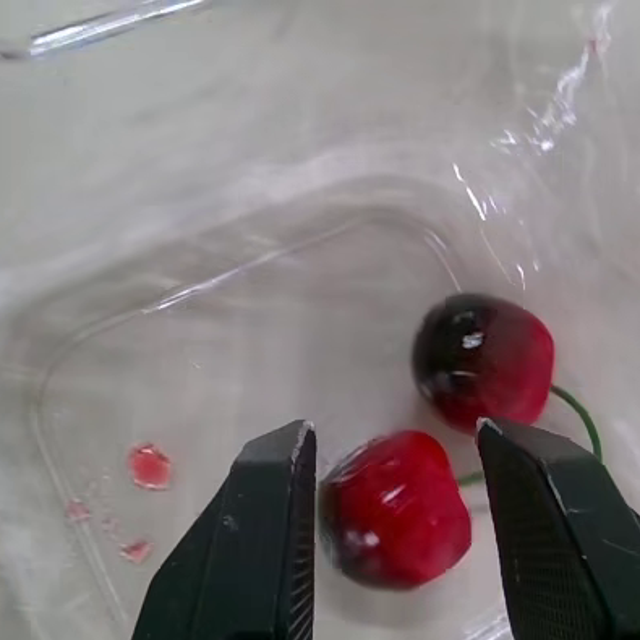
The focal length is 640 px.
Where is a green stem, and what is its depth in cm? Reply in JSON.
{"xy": [563, 394], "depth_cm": 15.2}
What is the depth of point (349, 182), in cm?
15.3
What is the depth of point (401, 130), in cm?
15.7
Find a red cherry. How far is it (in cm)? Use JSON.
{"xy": [397, 520], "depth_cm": 11.3}
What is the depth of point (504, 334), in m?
0.132
